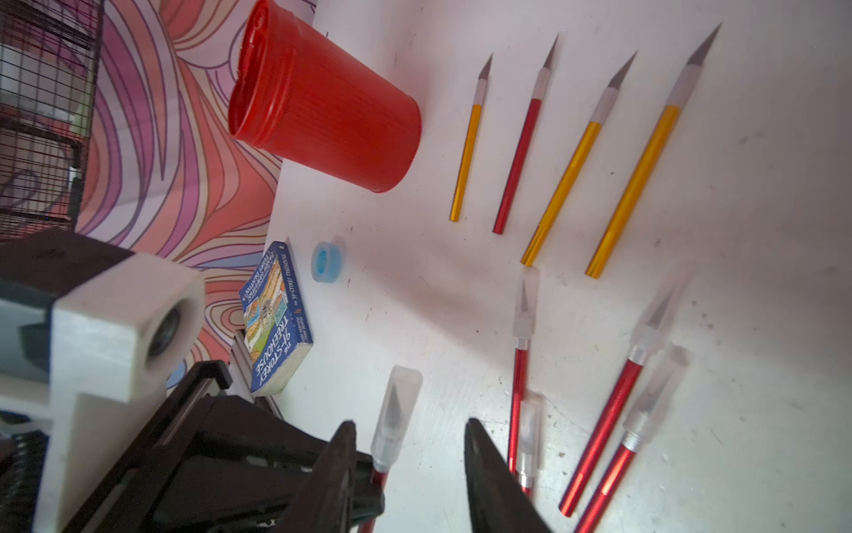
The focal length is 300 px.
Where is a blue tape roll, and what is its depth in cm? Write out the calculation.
Location: (328, 260)
Opposite edges: (325, 282), (329, 242)
Apparent size = √((329 - 325)² + (282 - 242)²) = 40 px
True size ≈ 5.0 cm
Depth = focal length · true size / apparent size = 300 · 5.0 / 40 = 37.5 cm
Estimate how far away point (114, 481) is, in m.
0.107
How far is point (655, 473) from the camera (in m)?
0.154
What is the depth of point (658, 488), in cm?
15.3
